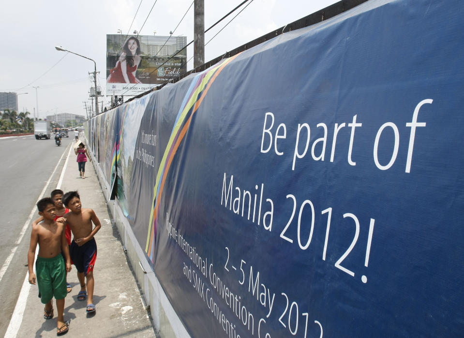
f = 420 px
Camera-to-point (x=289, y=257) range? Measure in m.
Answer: 2.99 metres.
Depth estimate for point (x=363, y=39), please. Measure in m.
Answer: 2.86 metres.
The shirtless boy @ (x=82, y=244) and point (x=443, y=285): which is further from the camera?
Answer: The shirtless boy @ (x=82, y=244).
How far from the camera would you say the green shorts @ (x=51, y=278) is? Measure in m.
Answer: 4.32 metres.
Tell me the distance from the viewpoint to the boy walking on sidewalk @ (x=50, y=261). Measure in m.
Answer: 4.30 metres.
